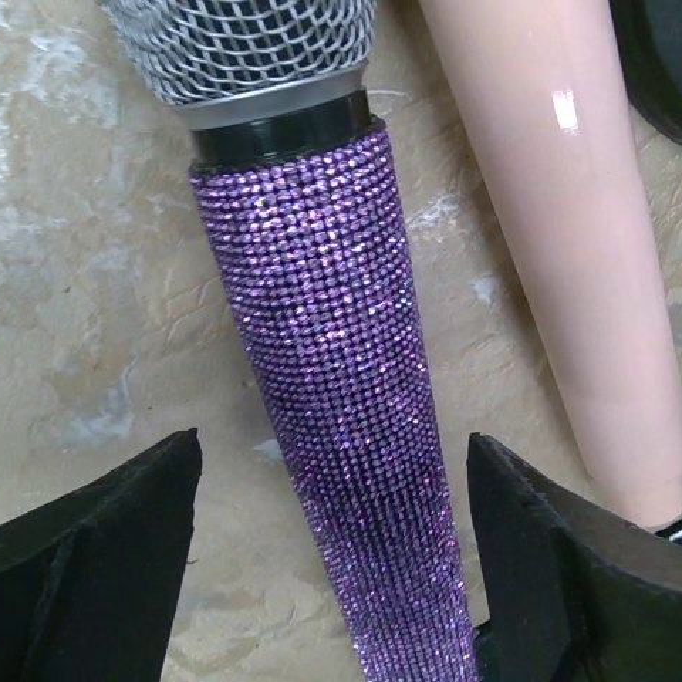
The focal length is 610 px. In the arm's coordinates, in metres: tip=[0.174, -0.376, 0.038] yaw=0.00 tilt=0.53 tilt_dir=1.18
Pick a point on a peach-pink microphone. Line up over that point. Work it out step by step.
Peach-pink microphone: at (530, 60)
Where the gripper would land: (333, 446)
Gap right in the image ≈ 0.040 m
Gap up in the image ≈ 0.086 m
Image right, in the arm's axes = (cos(yaw), sin(yaw)) = (cos(0.00), sin(0.00)) = (1.000, 0.000)
Image up, in the arm's axes = (-sin(yaw), cos(yaw)) = (0.000, 1.000)
Move = gap right · image right + gap up · image up = 0.040 · (1.000, 0.000) + 0.086 · (0.000, 1.000) = (0.040, 0.086) m
Target = tip + move = (0.174, -0.376) + (0.040, 0.086) = (0.214, -0.290) m
Length of the move = √(0.040² + 0.086²) = 0.095 m
Lined up to begin with (within 0.02 m)? 0.095 ≥ 0.02, so no
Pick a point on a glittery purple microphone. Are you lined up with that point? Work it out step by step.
Glittery purple microphone: at (249, 63)
Where the gripper would land: (333, 446)
Gap right in the image ≈ -0.017 m
Gap up in the image ≈ 0.083 m
Image right, in the arm's axes = (cos(yaw), sin(yaw)) = (cos(0.00), sin(0.00)) = (1.000, 0.000)
Image up, in the arm's axes = (-sin(yaw), cos(yaw)) = (0.000, 1.000)
Move = gap right · image right + gap up · image up = -0.017 · (1.000, 0.000) + 0.083 · (0.000, 1.000) = (-0.017, 0.083) m
Target = tip + move = (0.174, -0.376) + (-0.017, 0.083) = (0.157, -0.293) m
Length of the move = √((-0.017)² + 0.083²) = 0.085 m
Lined up (within 0.02 m)? 0.085 ≥ 0.02, so no
